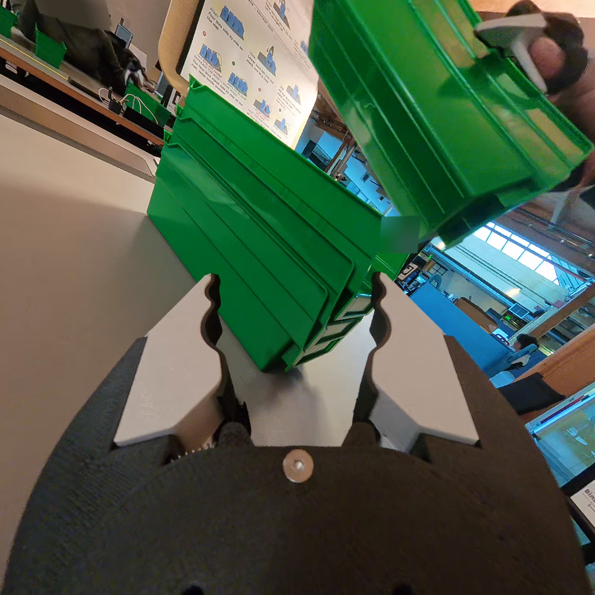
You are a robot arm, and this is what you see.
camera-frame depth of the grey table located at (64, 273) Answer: 7in
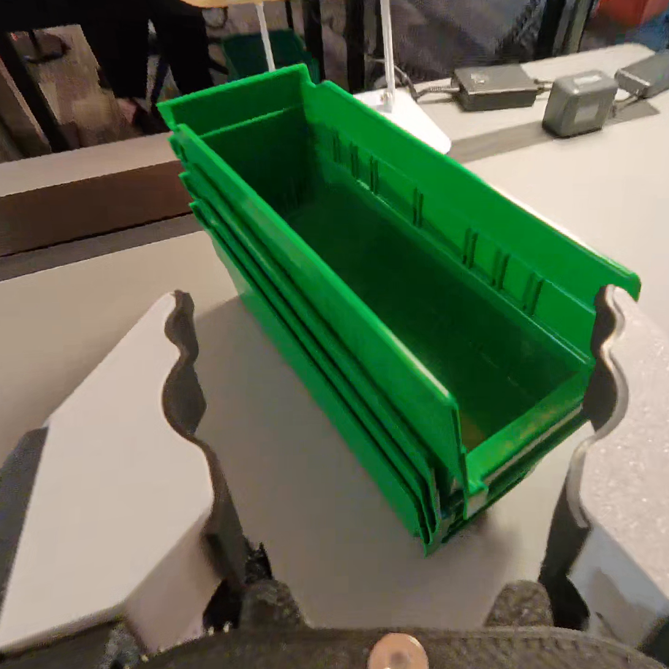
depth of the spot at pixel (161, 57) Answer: 91in
